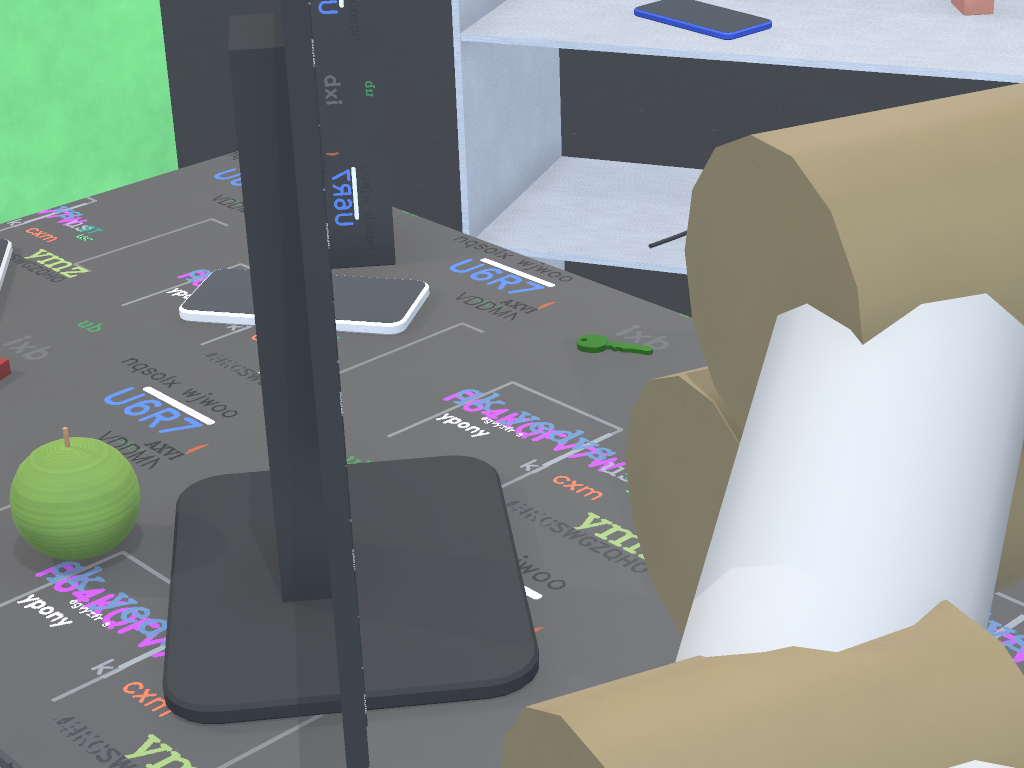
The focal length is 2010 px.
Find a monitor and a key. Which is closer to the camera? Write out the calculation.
Monitor: at (403, 510), depth: about 103.4 cm
Key: at (604, 344), depth: about 122.3 cm
Depths: 103.4 < 122.3
Answer: monitor
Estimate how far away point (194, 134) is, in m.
3.58
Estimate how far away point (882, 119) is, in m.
0.64
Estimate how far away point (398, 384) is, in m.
1.19
